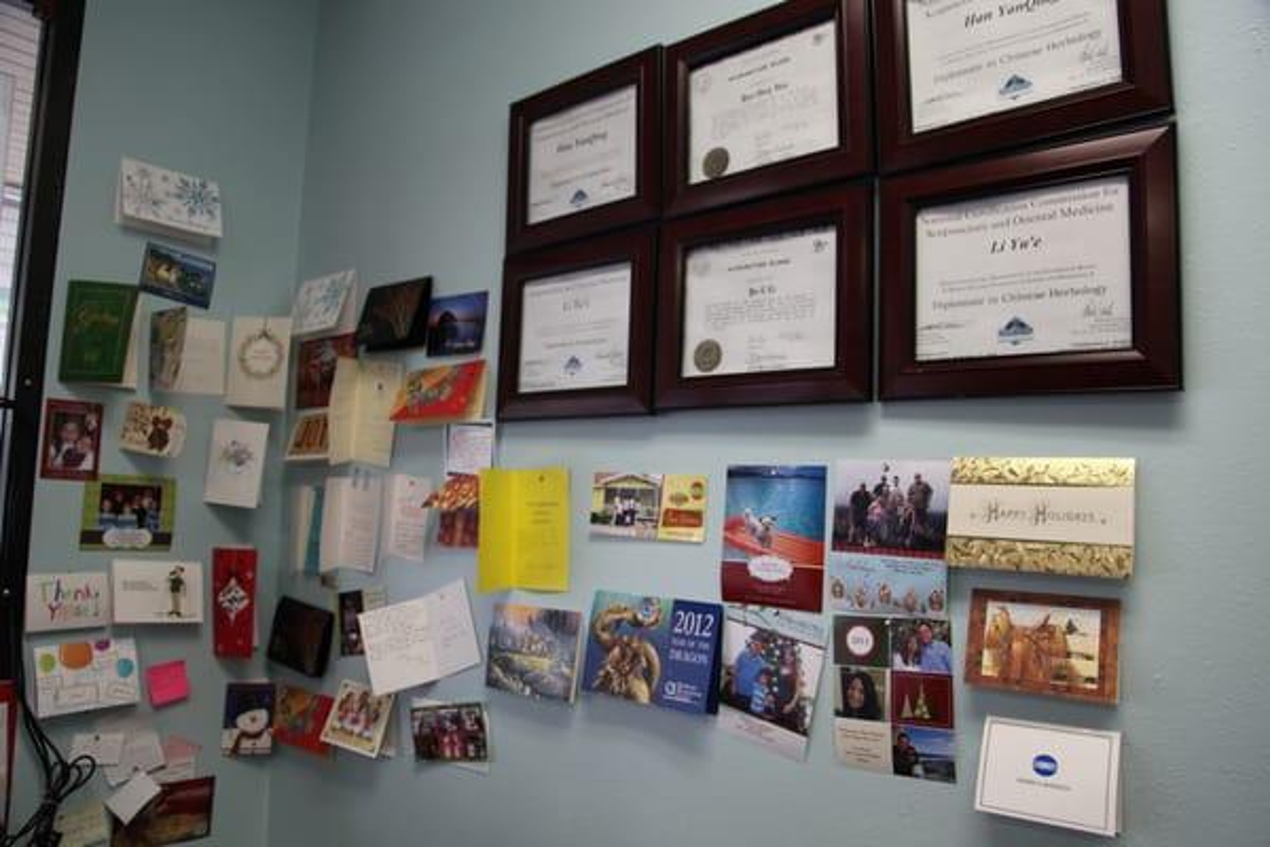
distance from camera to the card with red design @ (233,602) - 2.02 meters
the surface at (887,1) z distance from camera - 1.37 meters
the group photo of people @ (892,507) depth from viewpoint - 1.31 meters
